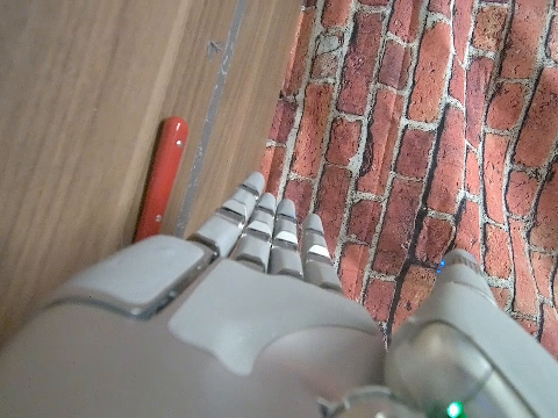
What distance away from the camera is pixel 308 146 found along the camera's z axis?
533 mm

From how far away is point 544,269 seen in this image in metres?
0.476

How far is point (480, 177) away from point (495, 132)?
107mm

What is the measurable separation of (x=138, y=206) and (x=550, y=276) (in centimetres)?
74.2

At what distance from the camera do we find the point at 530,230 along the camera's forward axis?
484mm

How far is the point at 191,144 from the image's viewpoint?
23.7 centimetres

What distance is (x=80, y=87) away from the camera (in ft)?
0.423

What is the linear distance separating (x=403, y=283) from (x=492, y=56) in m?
0.482

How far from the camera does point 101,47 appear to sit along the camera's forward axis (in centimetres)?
13.4

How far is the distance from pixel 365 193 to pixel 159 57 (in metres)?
0.408

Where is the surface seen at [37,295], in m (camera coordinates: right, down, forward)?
(-0.107, 0.037, 0.131)

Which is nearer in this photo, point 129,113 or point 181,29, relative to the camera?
point 129,113

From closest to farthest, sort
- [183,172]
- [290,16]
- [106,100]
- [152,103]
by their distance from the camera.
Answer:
[106,100] → [152,103] → [183,172] → [290,16]

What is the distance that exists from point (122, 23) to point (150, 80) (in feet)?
0.103

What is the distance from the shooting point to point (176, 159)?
0.193m

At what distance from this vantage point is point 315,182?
0.529 m

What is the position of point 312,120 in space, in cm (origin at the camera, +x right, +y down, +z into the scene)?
(7.1, -16.8, 53.2)

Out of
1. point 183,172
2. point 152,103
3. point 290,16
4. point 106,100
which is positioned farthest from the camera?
point 290,16

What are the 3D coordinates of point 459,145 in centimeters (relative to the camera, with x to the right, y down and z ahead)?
(34.6, -11.2, 45.6)

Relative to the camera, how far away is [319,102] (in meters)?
0.525

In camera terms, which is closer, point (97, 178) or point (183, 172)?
point (97, 178)

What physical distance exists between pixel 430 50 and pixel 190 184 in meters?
0.508

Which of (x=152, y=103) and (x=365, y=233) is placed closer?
(x=152, y=103)
